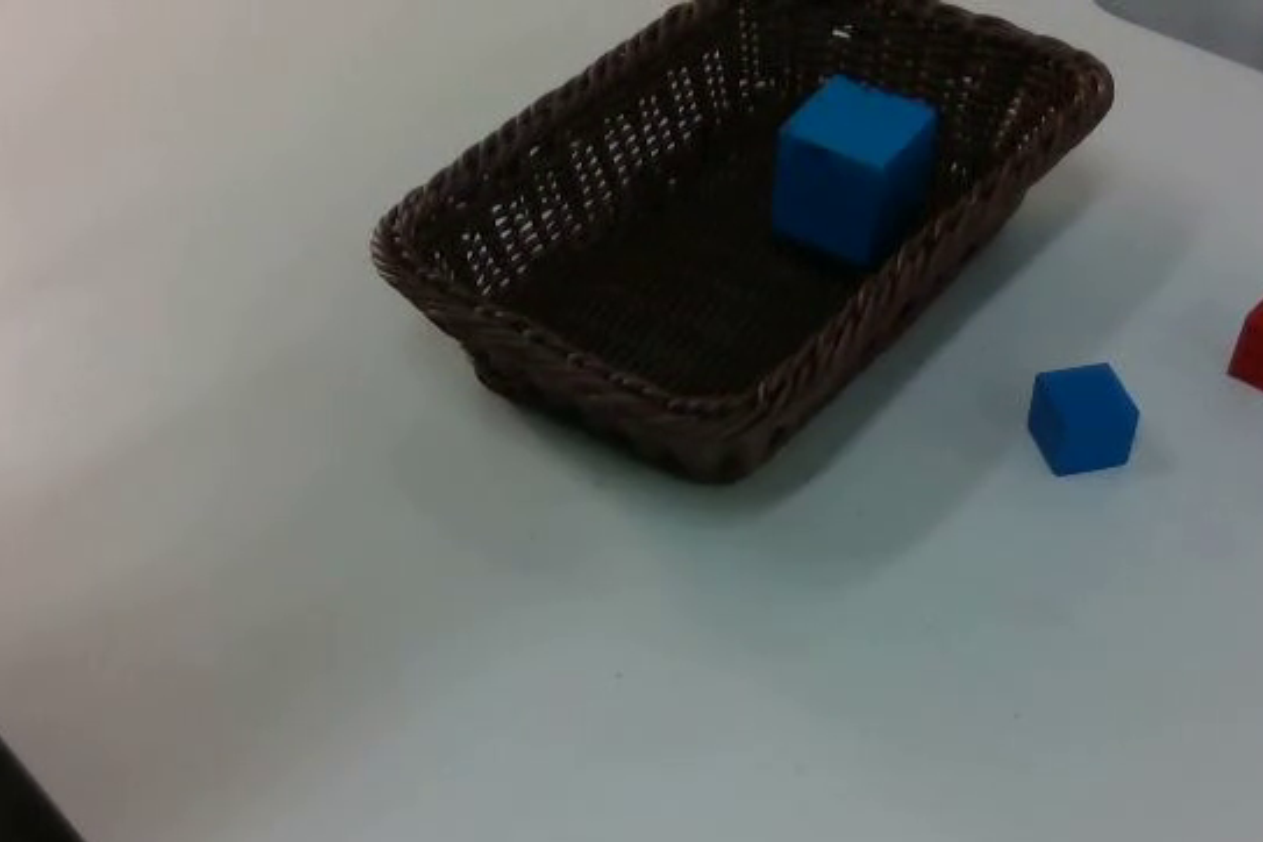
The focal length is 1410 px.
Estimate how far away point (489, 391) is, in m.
0.60
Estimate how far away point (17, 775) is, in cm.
48.1
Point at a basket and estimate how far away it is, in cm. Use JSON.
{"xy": [594, 250], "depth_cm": 64.5}
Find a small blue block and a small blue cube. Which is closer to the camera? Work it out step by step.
Small blue block: pixel (1085, 417), depth ≈ 53.4 cm
Small blue cube: pixel (852, 175), depth ≈ 59.3 cm
Compare the depths: 53.4 < 59.3
Answer: small blue block
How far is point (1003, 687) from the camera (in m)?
0.49
